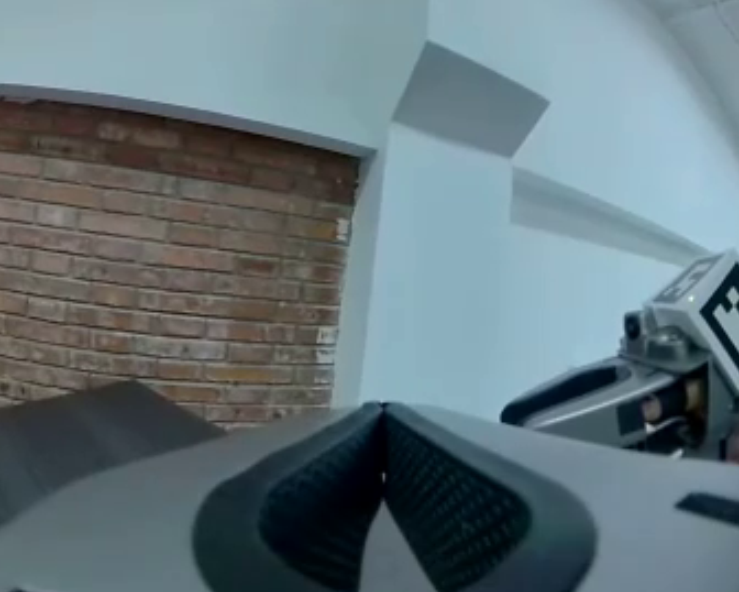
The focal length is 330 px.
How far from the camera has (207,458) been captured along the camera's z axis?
7.6cm

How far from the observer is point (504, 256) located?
904 mm

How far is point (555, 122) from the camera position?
98.5 cm

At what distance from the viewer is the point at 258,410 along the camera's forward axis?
2.976 ft

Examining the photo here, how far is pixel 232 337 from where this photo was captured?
85.1cm

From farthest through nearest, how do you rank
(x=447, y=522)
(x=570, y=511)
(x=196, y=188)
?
(x=196, y=188), (x=447, y=522), (x=570, y=511)

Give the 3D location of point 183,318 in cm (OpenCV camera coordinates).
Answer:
(-47.7, 6.7, 79.6)

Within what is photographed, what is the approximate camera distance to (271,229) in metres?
0.848

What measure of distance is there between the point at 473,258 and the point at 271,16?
32.48 inches

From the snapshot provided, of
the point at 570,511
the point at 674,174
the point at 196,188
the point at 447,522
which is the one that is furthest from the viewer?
the point at 674,174

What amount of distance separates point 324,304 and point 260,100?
565 mm

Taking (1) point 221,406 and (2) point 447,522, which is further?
(1) point 221,406

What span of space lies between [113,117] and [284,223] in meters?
0.538

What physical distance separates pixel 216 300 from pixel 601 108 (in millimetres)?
1643

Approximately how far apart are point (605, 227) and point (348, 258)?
1323 mm

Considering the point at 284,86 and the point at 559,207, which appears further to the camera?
the point at 559,207

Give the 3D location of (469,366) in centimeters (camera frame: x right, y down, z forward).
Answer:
(27.6, 20.0, 90.3)

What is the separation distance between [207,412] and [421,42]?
1.068 meters

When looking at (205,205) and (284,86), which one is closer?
(284,86)

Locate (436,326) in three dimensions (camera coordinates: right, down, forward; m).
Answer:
(0.172, 0.081, 0.846)

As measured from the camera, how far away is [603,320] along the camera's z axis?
1.460 m

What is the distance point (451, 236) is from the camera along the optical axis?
827 millimetres

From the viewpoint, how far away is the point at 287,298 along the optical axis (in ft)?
2.931
